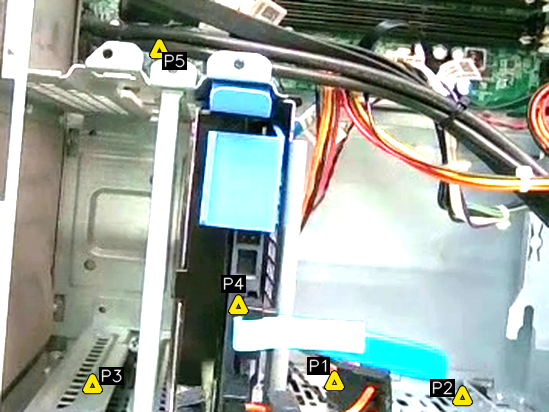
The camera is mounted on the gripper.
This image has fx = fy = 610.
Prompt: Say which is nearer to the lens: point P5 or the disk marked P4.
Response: The disk marked P4.

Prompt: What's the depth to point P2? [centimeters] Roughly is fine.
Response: 33 cm.

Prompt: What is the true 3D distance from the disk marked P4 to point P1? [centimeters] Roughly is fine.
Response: 15 cm.

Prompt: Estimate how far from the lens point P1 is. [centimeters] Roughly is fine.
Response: 31 cm.

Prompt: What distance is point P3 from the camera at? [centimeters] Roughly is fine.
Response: 23 cm.

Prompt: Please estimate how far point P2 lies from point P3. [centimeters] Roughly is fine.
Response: 20 cm.

